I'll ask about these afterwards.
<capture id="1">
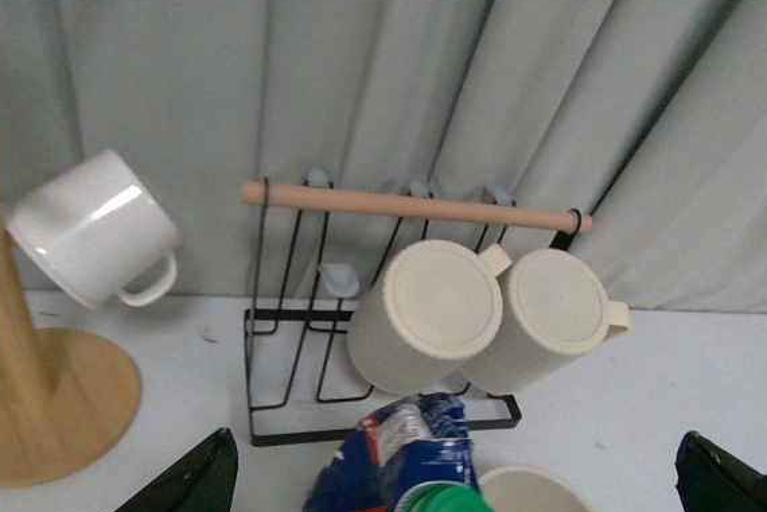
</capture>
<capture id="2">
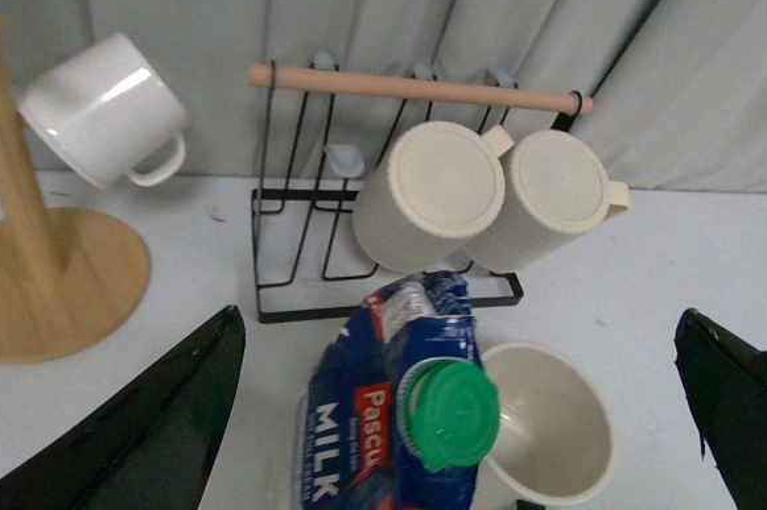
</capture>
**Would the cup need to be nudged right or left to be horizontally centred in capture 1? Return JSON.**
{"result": "right"}

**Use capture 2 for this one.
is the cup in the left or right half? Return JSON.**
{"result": "left"}

